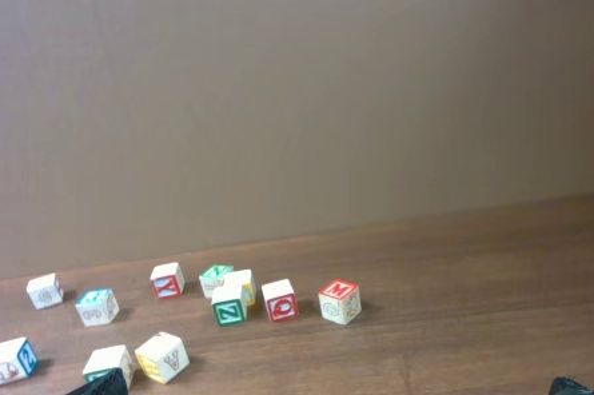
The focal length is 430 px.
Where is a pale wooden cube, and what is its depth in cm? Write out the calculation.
Position in the image: (10, 362)
Edge pixels: (3, 341), (14, 380)
Apparent size = √((14 − 3)² + (380 − 341)²) = 41 px
Actual size ≈ 3.9 cm
Distance = focal length × actual size ÷ apparent size = 430 × 3.9 ÷ 41 = 40.9 cm
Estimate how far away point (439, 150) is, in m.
0.592
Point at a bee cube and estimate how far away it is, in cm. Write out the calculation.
Position in the image: (95, 304)
Edge pixels: (91, 291), (103, 323)
Apparent size = √((103 − 91)² + (323 − 291)²) = 34 px
Actual size ≈ 3.7 cm
Distance = focal length × actual size ÷ apparent size = 430 × 3.7 ÷ 34 = 46.8 cm
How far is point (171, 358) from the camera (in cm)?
38.2
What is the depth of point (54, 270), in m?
0.643
